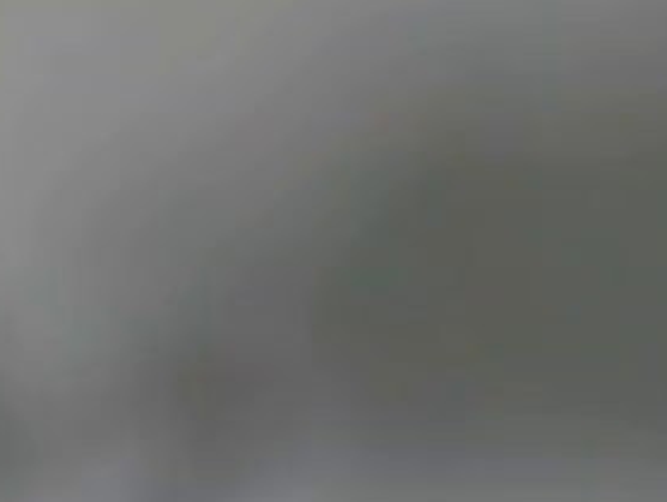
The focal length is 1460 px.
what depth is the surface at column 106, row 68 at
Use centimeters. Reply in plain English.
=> The surface at column 106, row 68 lies at roughly 19.1 cm from the camera.
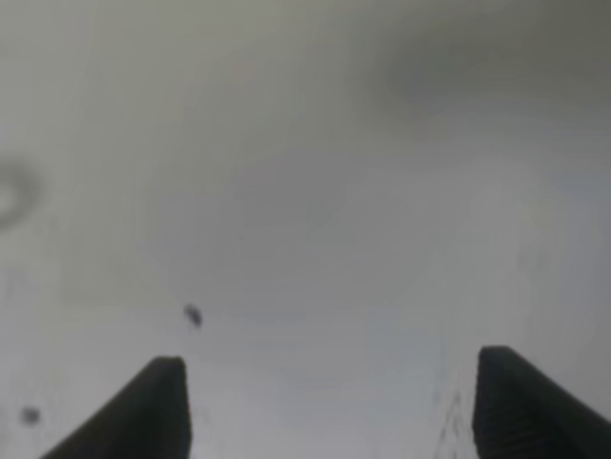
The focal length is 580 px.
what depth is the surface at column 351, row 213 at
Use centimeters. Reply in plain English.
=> The surface at column 351, row 213 lies at roughly 28.7 cm from the camera.
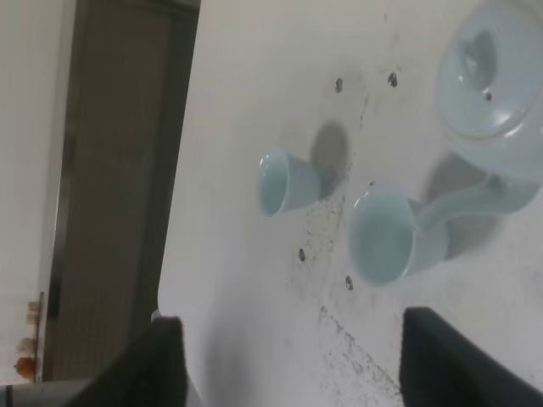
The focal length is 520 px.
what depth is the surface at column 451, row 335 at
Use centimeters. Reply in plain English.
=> The surface at column 451, row 335 lies at roughly 10.1 cm from the camera.
